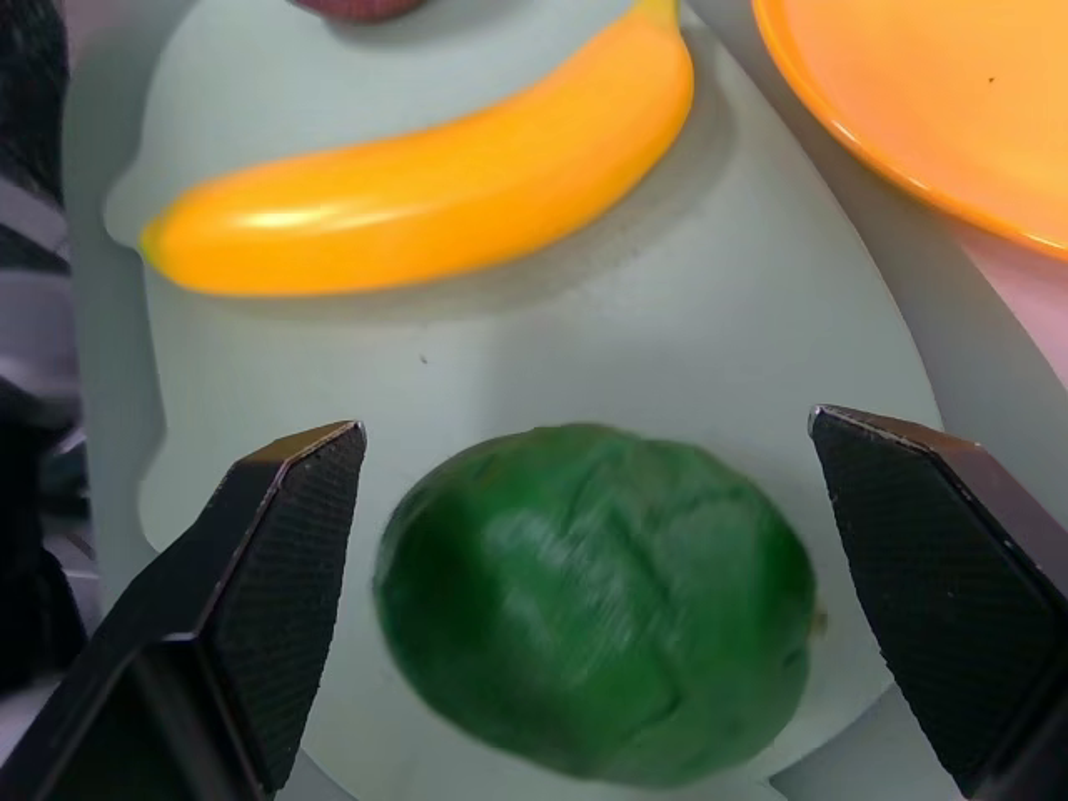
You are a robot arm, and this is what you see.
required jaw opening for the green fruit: 6.2 cm
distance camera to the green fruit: 8.2 cm
